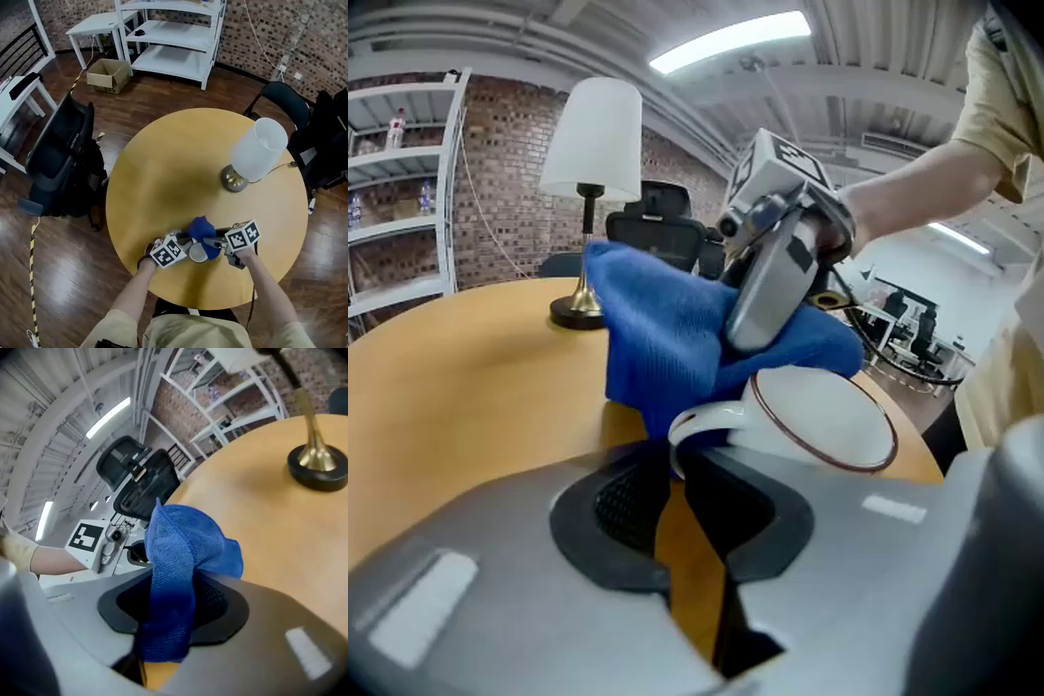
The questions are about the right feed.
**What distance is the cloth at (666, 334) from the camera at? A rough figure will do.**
Around 9 centimeters.

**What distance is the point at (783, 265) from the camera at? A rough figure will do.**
Around 11 centimeters.

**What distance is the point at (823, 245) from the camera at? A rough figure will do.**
Around 14 centimeters.

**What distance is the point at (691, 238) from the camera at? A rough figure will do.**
Around 93 centimeters.

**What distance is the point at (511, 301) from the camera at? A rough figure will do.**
Around 34 centimeters.

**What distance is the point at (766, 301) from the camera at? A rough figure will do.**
Around 11 centimeters.

